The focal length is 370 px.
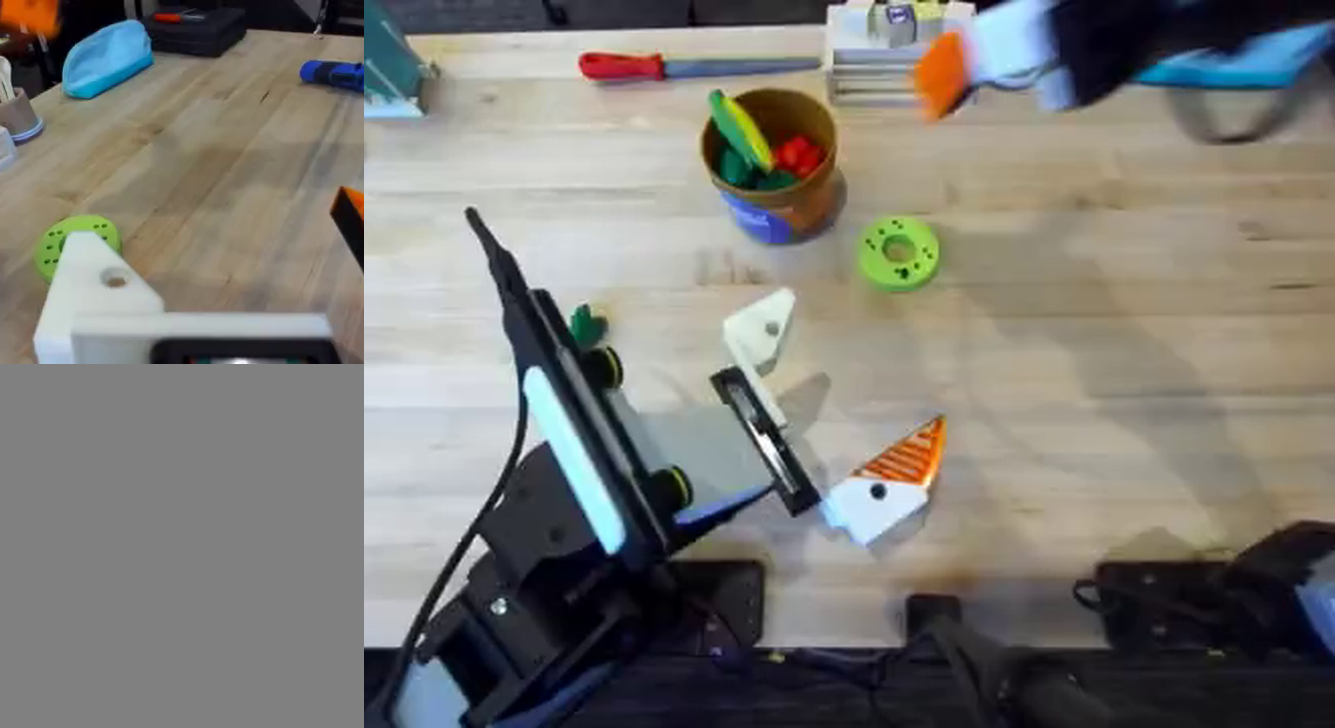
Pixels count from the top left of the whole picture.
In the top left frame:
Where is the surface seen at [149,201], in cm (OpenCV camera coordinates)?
(-4.1, 2.4, 44.9)

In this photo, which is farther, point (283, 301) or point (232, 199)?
point (232, 199)

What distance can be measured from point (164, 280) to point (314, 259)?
0.480 ft

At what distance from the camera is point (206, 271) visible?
0.361m

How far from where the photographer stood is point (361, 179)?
45.3 cm

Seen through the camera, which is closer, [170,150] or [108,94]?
[170,150]

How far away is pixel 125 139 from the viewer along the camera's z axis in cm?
56.9

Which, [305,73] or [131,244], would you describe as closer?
[131,244]

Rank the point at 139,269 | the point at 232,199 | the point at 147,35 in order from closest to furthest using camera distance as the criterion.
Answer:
the point at 139,269 < the point at 232,199 < the point at 147,35

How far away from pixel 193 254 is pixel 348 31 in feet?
5.473

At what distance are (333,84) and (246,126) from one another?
190 millimetres

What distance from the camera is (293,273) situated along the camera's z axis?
353 mm

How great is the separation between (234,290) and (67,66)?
1.682 feet

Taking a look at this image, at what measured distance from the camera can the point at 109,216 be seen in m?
0.434

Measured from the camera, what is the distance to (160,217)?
42.5 centimetres

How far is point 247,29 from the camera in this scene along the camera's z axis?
3.074ft

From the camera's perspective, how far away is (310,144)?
0.519 m

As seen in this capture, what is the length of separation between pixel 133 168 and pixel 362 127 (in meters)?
0.331

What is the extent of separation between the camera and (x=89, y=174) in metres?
0.503

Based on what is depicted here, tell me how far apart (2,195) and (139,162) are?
189 millimetres

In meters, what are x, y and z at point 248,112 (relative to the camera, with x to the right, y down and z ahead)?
(0.106, -0.112, 0.603)

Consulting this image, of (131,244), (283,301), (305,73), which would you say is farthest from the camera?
(305,73)

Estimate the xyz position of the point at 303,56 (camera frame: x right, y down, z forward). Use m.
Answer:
(0.247, -0.254, 0.767)
